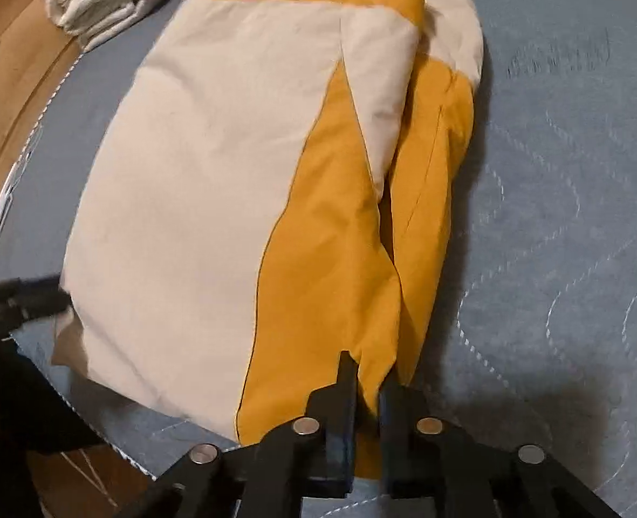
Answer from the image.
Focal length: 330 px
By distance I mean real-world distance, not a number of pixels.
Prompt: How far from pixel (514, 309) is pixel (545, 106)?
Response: 0.166 meters

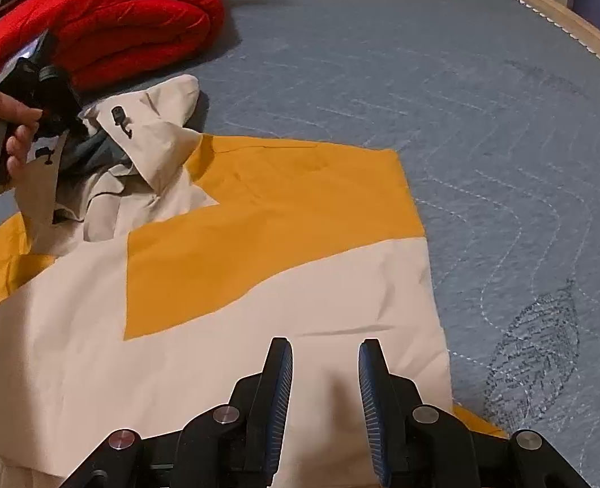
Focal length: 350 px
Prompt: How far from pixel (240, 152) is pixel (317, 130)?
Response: 0.094 meters

